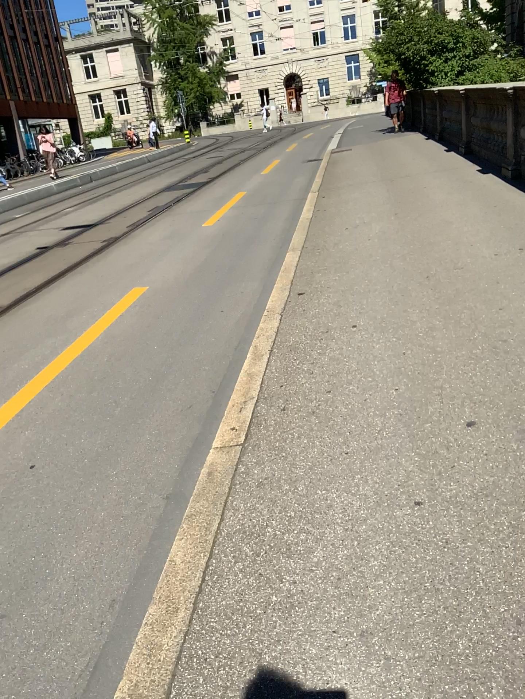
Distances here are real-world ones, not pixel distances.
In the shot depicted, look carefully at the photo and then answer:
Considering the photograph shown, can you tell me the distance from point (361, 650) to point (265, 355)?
2.12m

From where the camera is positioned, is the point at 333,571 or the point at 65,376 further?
the point at 65,376

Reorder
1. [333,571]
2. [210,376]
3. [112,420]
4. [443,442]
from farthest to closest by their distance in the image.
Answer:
[210,376] > [112,420] > [443,442] > [333,571]

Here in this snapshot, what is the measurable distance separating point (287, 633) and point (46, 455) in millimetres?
1762

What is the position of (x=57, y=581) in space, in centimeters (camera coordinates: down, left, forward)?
(85, 74, 210)

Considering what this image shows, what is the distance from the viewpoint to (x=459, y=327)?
3.41 metres

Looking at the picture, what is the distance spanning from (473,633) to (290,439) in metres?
1.18

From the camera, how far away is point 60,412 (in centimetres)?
339

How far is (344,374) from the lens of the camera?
3070 mm

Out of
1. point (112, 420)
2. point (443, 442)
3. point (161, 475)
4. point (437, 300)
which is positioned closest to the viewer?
point (443, 442)

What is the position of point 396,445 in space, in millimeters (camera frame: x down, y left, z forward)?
(403, -548, 2398)

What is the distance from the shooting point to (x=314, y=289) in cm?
451

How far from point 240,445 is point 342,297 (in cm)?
191

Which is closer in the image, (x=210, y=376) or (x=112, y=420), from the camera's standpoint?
(x=112, y=420)

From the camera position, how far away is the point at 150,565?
211cm

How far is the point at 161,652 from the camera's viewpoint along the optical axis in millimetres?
1641

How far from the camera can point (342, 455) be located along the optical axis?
94.2 inches

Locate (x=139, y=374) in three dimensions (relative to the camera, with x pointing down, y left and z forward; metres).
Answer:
(0.17, 0.80, 3.74)

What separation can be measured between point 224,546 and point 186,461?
2.50 ft

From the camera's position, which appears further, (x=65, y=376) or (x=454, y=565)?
(x=65, y=376)

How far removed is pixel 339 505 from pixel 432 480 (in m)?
0.36

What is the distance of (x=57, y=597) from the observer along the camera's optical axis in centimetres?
203

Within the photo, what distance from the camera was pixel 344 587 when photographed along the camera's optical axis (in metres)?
1.75
